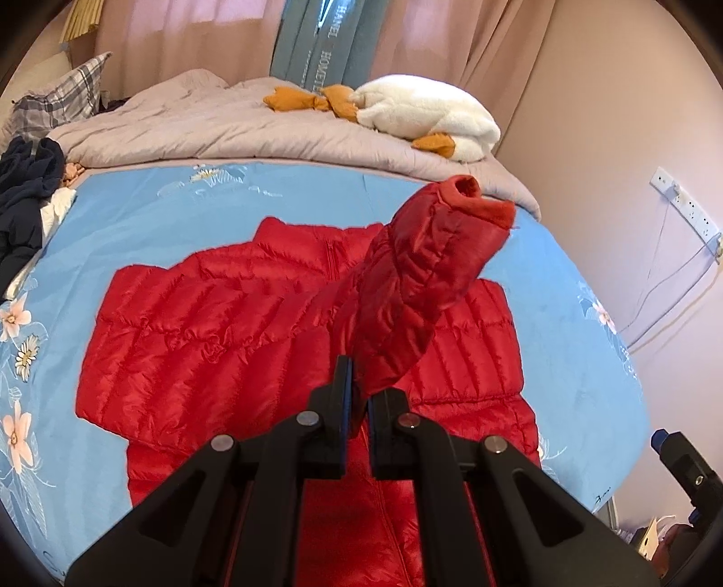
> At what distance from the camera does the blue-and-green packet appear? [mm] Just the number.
Blue-and-green packet not found.
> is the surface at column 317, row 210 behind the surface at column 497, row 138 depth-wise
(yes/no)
No.
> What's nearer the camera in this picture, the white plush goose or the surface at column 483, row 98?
white plush goose
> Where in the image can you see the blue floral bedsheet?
column 149, row 212
